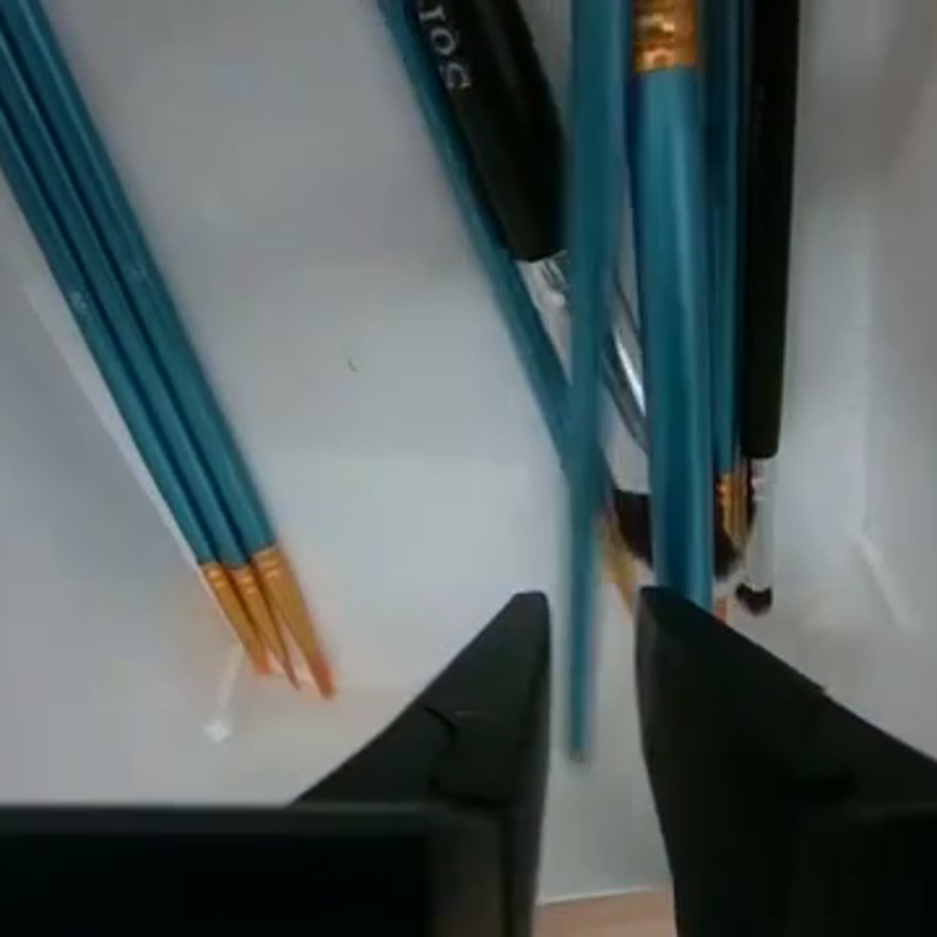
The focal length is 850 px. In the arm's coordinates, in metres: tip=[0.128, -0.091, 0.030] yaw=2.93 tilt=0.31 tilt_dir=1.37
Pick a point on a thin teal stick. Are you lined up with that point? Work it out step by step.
Thin teal stick: pixel (134, 420)
Where the gripper would land: (576, 460)
Error right in the picture ≈ -0.072 m
Error up in the picture ≈ 0.006 m
Picture right, in the arm's axes = (cos(yaw), sin(yaw)) = (cos(2.93), sin(2.93)) = (-0.978, 0.210)
Picture up, in the arm's axes = (-sin(yaw), cos(yaw)) = (-0.210, -0.978)
Move = error right × picture right + error up × picture up = -0.072 × (-0.978, 0.210) + 0.006 × (-0.210, -0.978) = (0.069, -0.021) m
Target = tip + move = (0.128, -0.091) + (0.069, -0.021) = (0.197, -0.112) m
Length of the move = √(0.069² + (-0.021)²) = 0.072 m
Lined up (within 0.02 m)? 0.072 ≥ 0.02, so no
